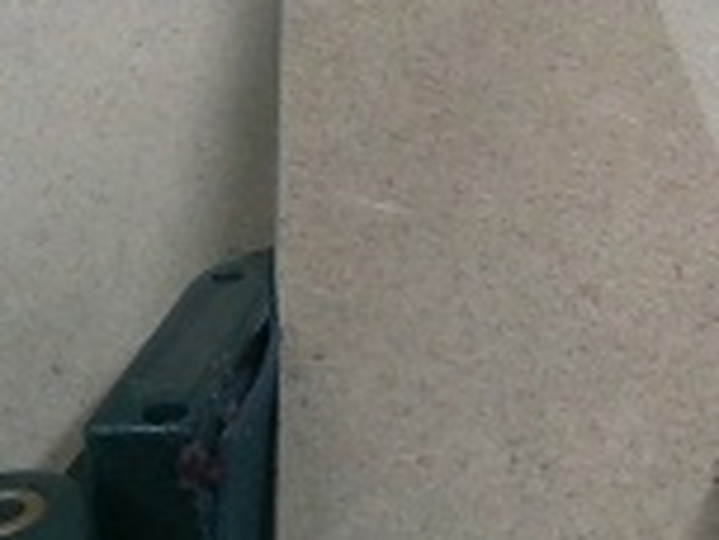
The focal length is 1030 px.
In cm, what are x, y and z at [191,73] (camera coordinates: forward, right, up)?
(12.0, -1.9, 2.2)

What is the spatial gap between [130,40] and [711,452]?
79 millimetres

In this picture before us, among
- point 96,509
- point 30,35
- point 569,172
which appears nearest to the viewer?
point 96,509

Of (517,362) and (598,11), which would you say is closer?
(517,362)

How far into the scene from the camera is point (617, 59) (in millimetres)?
105

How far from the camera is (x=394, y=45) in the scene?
3.93 inches

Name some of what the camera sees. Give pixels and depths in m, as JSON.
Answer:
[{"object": "fold-out stand", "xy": [517, 367], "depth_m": 0.080}]

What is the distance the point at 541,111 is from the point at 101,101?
0.165 feet

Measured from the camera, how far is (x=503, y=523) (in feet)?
0.239

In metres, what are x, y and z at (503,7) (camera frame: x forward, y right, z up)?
(0.106, 0.015, 0.027)

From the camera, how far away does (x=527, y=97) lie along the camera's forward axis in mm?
98

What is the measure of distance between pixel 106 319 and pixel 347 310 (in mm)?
41

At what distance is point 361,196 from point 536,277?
0.054 feet

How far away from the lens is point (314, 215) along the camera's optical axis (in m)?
0.087

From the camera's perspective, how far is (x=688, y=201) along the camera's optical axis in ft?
0.309

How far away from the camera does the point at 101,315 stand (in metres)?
0.113

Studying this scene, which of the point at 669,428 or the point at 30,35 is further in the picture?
the point at 30,35

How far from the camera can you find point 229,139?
11.7 centimetres
